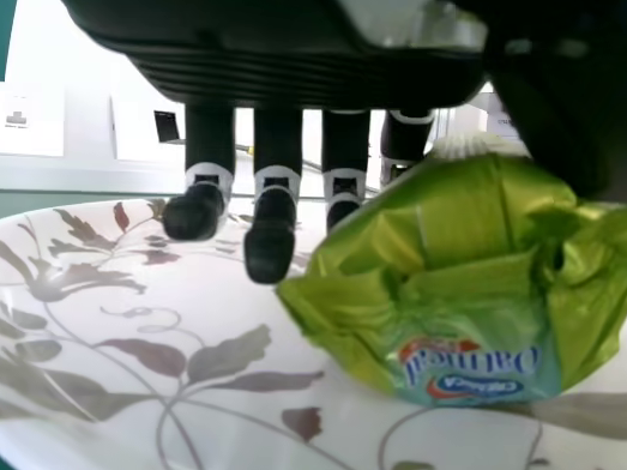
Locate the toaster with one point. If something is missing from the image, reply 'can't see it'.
can't see it
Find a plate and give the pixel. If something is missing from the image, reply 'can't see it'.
[229, 408]
